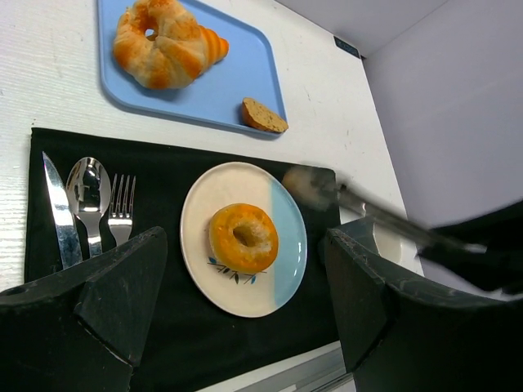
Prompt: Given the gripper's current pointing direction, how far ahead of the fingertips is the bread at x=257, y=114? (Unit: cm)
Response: 33.5 cm.

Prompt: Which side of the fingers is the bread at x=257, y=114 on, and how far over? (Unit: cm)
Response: 0.6 cm right.

